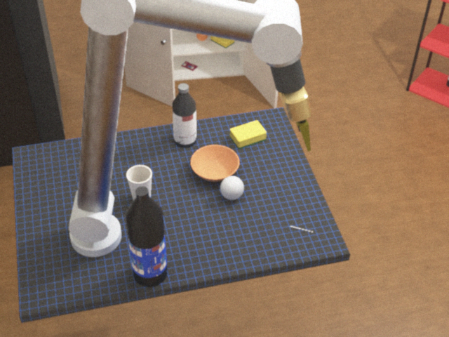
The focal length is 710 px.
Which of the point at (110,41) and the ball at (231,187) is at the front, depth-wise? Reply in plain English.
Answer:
Of the point at (110,41) and the ball at (231,187), the camera is closer to the point at (110,41).
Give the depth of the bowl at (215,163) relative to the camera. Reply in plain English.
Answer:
The distance between the lens and the bowl at (215,163) is 211 cm.
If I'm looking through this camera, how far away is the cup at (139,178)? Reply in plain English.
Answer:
Along the camera's viewing axis, the cup at (139,178) is 199 cm out.
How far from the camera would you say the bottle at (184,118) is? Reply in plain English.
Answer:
The range from the camera to the bottle at (184,118) is 208 cm.
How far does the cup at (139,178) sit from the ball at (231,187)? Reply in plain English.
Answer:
Taking depth into account, the ball at (231,187) and the cup at (139,178) are 26 cm apart.
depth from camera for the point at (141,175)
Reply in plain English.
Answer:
The distance from the camera to the point at (141,175) is 198 cm.
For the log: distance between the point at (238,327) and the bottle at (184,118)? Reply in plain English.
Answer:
Going straight from the point at (238,327) to the bottle at (184,118) covers 108 cm.
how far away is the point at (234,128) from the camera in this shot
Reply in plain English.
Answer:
From where the picture was taken, the point at (234,128) is about 217 cm away.
